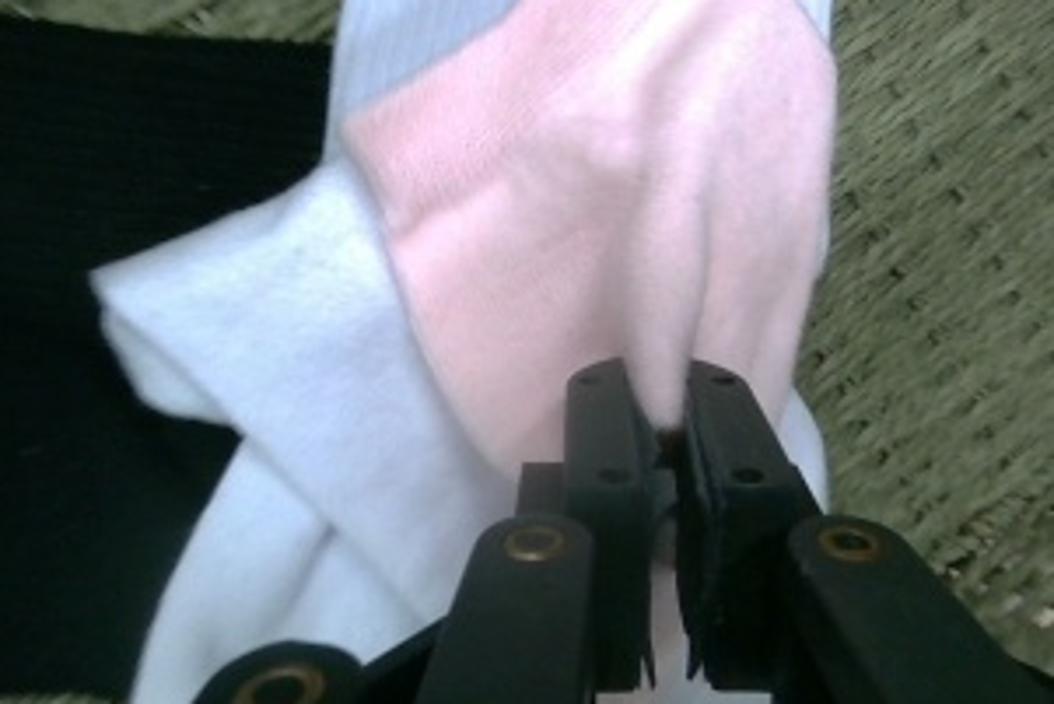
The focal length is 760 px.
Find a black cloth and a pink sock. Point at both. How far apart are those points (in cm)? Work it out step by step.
Black cloth: at (61, 141), depth ≈ 13.4 cm
Pink sock: at (597, 162), depth ≈ 12.4 cm
Difference in the image plane ≈ 9.5 cm
Depth difference = 13.4 - 12.4 = 1.0 cm
Distance = √(difference in the image plane² + depth difference²) = √(9.5² + 1.0²) = 9.6 cm
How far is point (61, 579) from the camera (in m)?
0.129
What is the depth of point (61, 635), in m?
0.132
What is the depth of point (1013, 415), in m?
0.180
